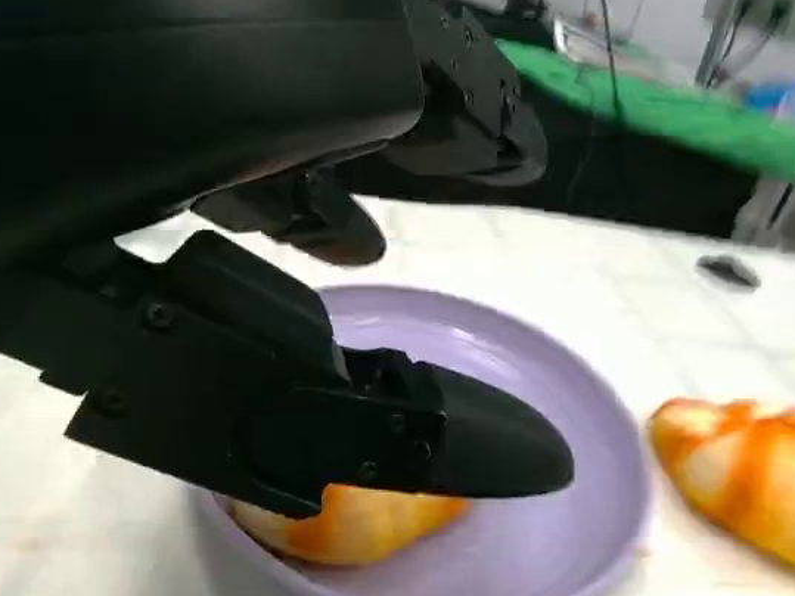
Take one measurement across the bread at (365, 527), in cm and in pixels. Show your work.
Actual size ≈ 7.4 cm
Edge pixels: (234, 520), (437, 531)
Size in the image = √((437 - 234)² + (531 - 520)²) = 203 px
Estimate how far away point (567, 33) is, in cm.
108.9
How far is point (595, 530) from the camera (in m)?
0.227
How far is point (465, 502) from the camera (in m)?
0.236
